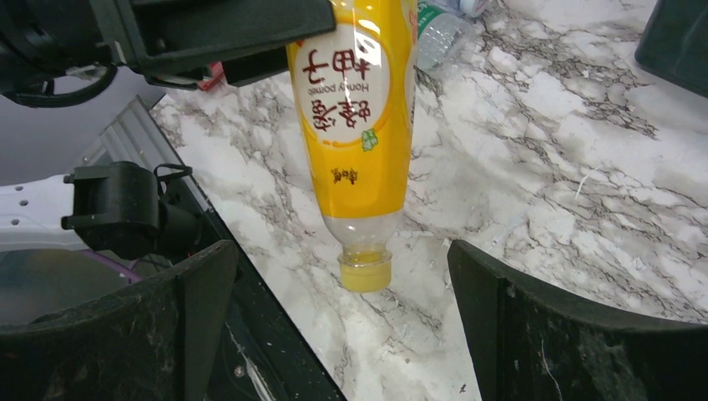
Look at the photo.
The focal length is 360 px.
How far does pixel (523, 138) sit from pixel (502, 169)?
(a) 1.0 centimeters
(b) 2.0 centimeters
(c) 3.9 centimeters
c
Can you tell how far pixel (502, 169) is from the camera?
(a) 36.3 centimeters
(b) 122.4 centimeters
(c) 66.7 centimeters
a
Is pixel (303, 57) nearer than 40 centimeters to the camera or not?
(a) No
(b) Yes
b
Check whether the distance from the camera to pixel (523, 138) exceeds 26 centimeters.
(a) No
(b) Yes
b
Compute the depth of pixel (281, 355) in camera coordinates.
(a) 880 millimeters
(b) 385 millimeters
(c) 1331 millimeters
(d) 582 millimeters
b
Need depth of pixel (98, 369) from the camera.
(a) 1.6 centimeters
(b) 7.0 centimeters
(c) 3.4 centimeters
b
